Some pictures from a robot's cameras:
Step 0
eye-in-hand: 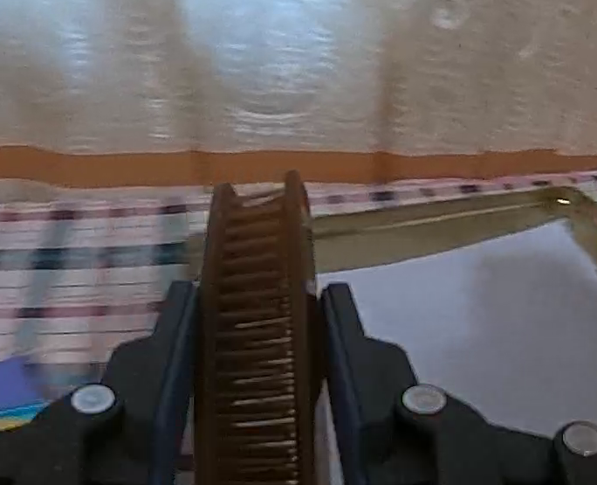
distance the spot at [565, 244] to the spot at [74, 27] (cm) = 38.6
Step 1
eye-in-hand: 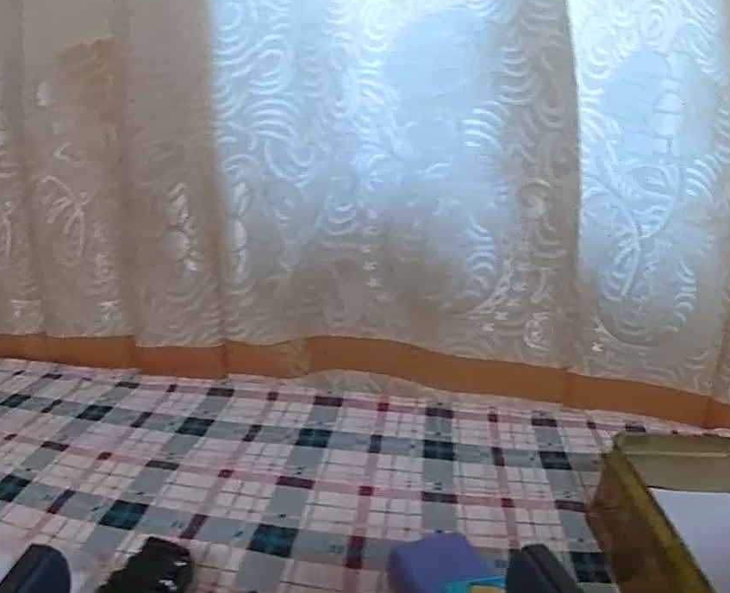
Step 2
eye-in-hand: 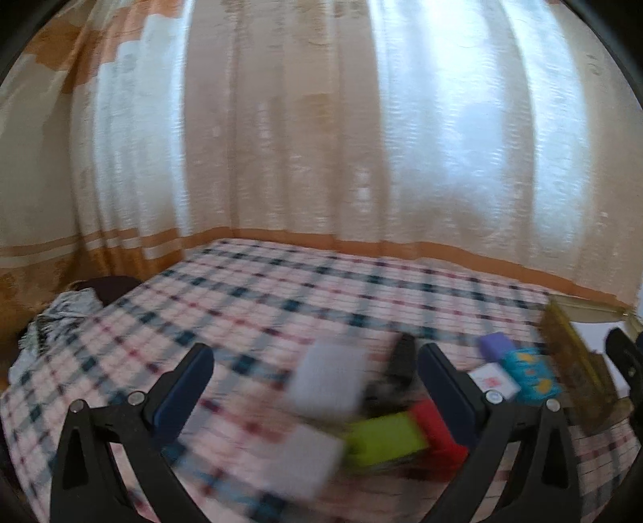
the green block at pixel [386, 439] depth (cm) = 12.0
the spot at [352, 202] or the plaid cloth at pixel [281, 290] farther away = spot at [352, 202]
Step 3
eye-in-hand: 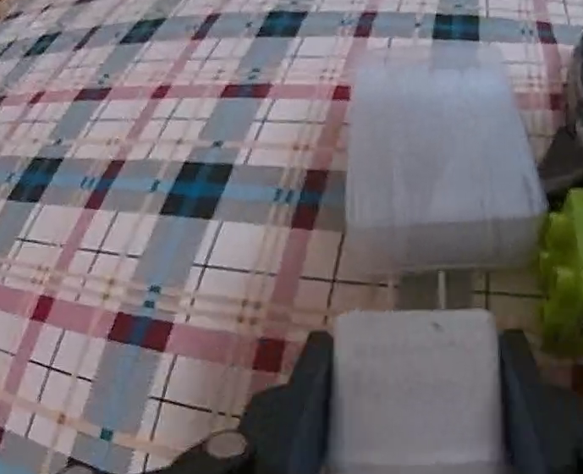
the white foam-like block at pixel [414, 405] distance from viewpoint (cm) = 9.9
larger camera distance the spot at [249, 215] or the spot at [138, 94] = spot at [138, 94]
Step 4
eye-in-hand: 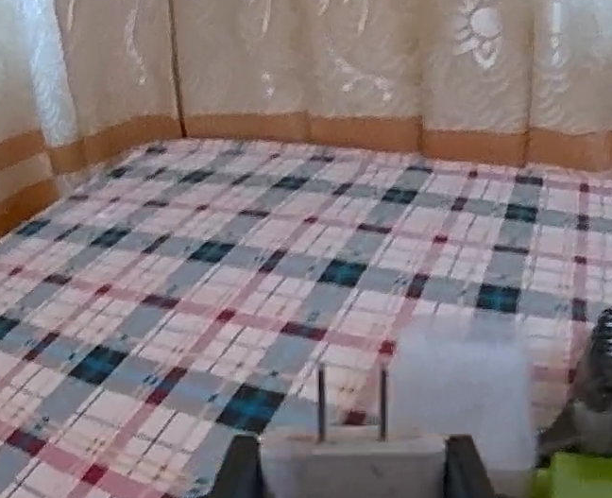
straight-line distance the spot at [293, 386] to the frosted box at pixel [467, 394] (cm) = 7.6
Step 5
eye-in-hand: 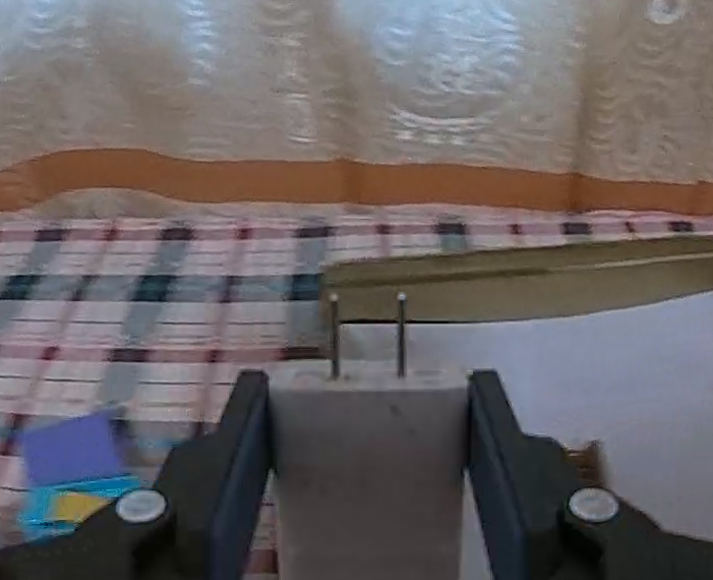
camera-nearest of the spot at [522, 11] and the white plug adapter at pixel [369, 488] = white plug adapter at pixel [369, 488]
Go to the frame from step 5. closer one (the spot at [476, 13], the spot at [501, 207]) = spot at [476, 13]
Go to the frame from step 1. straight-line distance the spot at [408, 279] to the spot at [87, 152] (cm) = 28.2
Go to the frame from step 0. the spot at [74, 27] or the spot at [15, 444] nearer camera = spot at [15, 444]
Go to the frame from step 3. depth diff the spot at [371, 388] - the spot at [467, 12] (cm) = -11.5
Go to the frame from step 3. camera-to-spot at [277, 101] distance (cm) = 19.9
